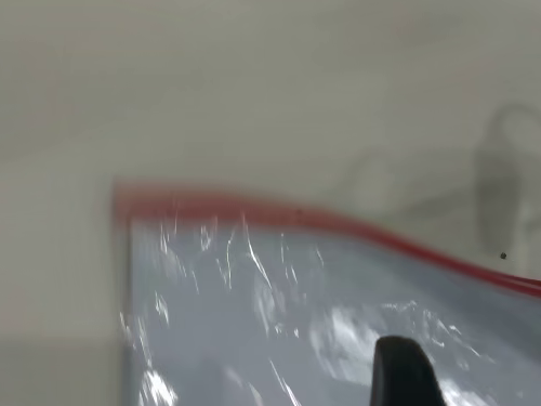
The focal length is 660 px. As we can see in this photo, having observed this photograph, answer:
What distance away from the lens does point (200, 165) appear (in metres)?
0.392

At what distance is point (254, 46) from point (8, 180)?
6.53 inches

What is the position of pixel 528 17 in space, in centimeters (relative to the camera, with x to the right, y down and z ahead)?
(17.8, -12.7, 47.0)

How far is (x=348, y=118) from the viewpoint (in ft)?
1.374

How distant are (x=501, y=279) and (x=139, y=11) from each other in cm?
27.7

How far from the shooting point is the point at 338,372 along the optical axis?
0.384 m

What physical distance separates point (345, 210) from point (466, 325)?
10.3 cm

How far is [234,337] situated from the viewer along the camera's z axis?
1.227 ft

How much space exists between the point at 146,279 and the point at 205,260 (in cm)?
3.5

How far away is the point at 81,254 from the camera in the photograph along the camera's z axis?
0.364 meters

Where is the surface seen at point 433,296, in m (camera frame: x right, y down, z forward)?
(0.100, 0.057, 0.407)

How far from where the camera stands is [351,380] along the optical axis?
0.385m

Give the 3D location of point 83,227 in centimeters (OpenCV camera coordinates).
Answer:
(-10.4, 1.4, 36.8)

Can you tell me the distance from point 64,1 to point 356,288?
241 mm

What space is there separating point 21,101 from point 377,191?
215 millimetres

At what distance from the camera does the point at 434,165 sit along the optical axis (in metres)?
0.427

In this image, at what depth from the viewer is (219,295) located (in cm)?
37.7

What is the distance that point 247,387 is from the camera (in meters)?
0.369
